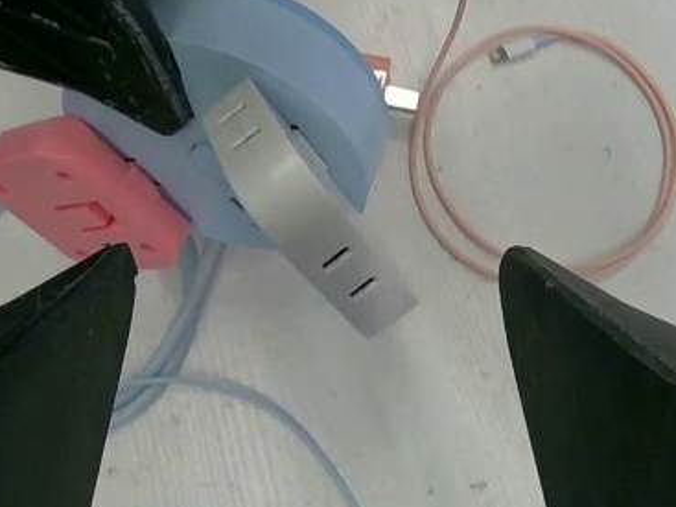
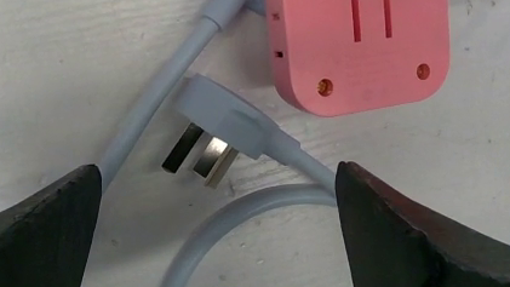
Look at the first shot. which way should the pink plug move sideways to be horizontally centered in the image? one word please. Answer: right
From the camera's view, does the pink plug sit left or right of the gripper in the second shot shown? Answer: right
